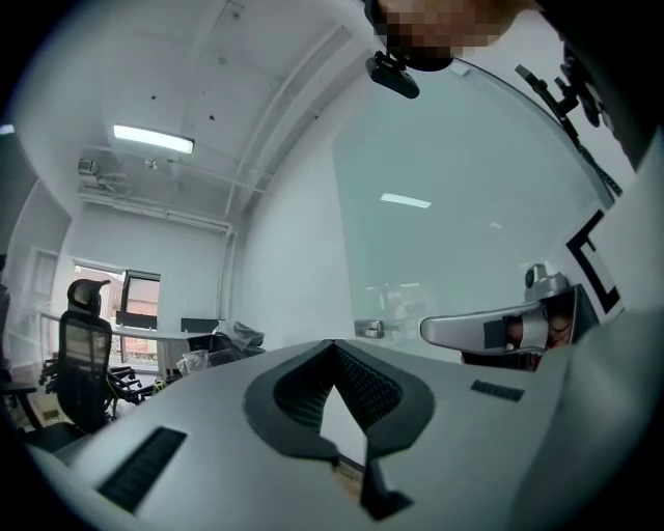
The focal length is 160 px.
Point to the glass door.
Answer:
(467, 229)

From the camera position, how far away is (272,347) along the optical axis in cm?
150.2

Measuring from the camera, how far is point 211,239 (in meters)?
2.94

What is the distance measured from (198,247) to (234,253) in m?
0.81

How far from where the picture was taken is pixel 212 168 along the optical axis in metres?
2.32

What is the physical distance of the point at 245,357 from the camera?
124.8 centimetres

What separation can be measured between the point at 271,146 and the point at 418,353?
2898mm

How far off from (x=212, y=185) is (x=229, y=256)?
1.70 meters

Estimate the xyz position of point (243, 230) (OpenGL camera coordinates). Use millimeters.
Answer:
(-2201, 896, -3476)

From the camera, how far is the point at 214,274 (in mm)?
2833

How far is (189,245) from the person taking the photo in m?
2.58

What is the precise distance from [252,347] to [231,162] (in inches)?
123.99

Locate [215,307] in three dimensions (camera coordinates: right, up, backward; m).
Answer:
(-2.377, -0.815, -2.671)

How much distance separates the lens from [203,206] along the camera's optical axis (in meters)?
2.80

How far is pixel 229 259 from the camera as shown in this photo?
3109mm
